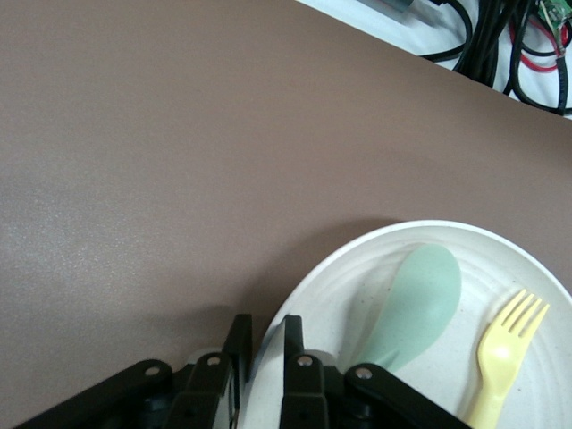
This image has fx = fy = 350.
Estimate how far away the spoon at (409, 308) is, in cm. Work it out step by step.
Real size ≈ 3.5 cm
Edge pixels: (387, 298), (446, 325)
Size in pixels = √((446 - 387)² + (325 - 298)²) = 65 px
Depth = focal length · real size / size in pixels = 350 · 3.5 / 65 = 18.8 cm
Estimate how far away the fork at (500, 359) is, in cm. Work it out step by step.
Real size ≈ 2.4 cm
Edge pixels: (478, 349), (519, 367)
Size in pixels = √((519 - 478)² + (367 - 349)²) = 45 px
Depth = focal length · real size / size in pixels = 350 · 2.4 / 45 = 18.7 cm
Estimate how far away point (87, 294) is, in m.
0.157
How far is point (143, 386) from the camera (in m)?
0.103
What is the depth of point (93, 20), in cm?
17.9
